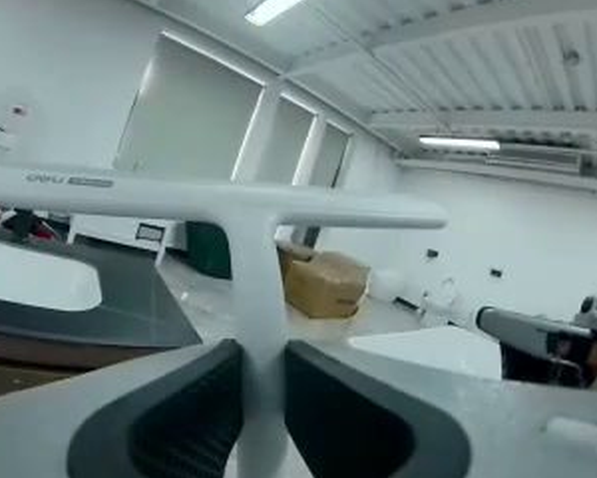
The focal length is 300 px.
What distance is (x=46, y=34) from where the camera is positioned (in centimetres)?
201.7

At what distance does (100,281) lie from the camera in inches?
25.02

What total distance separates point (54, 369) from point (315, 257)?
351.0 cm

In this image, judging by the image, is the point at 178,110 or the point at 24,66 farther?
the point at 178,110

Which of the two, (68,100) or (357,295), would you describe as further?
(357,295)

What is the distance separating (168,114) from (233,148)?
3.256 ft

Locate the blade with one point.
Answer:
(201, 204)

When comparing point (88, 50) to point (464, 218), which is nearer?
point (88, 50)

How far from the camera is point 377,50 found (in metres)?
2.540

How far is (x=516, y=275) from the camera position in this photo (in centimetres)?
425.2

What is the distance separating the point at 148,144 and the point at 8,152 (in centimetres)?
152.2

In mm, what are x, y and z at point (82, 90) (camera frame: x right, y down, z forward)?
(-2282, -1534, 2458)

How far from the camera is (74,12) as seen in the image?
6.901 feet

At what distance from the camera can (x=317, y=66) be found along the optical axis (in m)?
3.189

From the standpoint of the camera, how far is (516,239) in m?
4.316

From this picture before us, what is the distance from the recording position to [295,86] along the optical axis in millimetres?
4093

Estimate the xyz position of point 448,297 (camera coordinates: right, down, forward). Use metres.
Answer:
(2.362, 0.958, 4.620)

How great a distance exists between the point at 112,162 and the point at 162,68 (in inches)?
49.55
